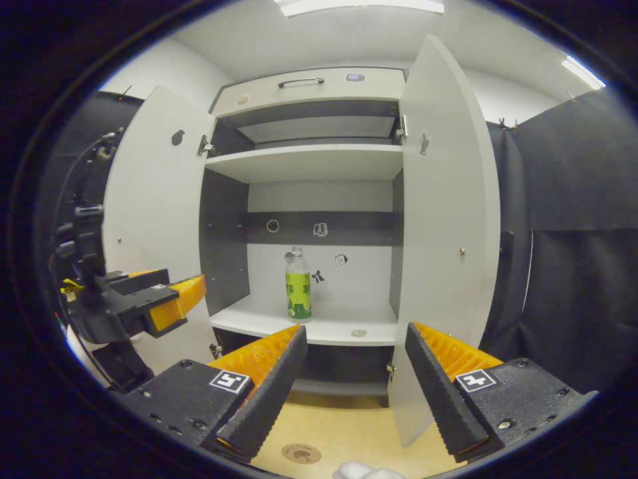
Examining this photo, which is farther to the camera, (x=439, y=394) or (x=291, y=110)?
(x=291, y=110)

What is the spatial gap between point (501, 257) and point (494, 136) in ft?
2.440

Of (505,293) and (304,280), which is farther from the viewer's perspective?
(505,293)

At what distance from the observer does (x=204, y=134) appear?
0.416 metres

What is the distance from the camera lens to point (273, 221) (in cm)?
68.9

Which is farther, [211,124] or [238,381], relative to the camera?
[211,124]

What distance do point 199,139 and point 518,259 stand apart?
135.8 centimetres

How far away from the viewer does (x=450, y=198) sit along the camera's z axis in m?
0.190

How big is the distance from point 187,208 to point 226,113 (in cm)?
29.5

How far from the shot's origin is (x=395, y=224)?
580 mm

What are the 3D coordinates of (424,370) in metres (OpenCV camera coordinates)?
(0.055, 0.083, 0.086)

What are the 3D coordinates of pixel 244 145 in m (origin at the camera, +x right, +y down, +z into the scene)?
(-0.262, -0.357, 0.625)

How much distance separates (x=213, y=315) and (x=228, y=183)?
0.427 metres

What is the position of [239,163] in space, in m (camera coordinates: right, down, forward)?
(-0.204, -0.210, 0.474)

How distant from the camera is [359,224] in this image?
2.075ft

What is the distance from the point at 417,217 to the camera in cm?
31.2

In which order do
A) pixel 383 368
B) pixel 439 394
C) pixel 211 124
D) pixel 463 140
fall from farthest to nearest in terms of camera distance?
pixel 383 368 → pixel 211 124 → pixel 463 140 → pixel 439 394

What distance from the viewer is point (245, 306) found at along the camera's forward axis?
0.605m

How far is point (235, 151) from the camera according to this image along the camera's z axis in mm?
581

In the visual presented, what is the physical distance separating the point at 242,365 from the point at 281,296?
25.06 inches

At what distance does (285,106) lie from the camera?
1.404 ft

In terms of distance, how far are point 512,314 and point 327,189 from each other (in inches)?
45.72

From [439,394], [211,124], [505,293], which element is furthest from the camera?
[505,293]
